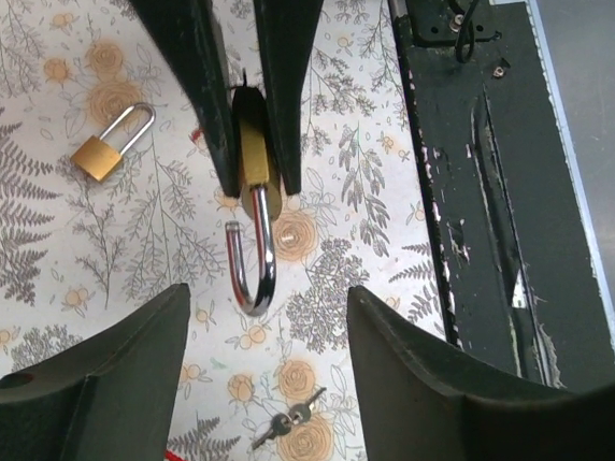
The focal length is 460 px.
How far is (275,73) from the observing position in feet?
0.372

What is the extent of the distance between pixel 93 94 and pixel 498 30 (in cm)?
34.5

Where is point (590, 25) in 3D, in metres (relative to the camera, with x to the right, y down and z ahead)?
(0.251, -0.182, 0.427)

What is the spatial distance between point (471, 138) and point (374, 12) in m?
0.137

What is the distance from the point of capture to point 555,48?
1.365ft

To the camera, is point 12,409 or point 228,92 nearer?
point 12,409

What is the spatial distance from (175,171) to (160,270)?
0.077 m

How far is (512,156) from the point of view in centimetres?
38.7

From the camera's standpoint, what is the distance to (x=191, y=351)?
32.3 centimetres

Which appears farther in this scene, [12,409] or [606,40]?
[606,40]

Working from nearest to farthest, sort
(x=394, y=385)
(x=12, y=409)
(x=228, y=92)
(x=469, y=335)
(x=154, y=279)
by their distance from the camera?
(x=12, y=409) < (x=394, y=385) < (x=228, y=92) < (x=154, y=279) < (x=469, y=335)

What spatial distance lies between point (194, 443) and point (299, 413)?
0.247 ft

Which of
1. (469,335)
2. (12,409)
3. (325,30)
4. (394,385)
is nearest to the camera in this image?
(12,409)

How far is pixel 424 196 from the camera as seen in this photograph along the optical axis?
37.6cm

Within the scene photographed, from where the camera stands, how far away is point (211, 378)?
32.1cm

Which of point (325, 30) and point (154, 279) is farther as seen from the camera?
point (325, 30)

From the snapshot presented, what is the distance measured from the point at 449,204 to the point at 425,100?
0.296 feet

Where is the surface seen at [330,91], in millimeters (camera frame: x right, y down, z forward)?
(18, -113, 382)

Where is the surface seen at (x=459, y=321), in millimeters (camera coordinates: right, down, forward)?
(113, 69, 354)

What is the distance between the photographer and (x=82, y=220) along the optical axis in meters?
0.331

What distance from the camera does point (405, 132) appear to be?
0.382m

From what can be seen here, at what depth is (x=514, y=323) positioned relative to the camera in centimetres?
35.9
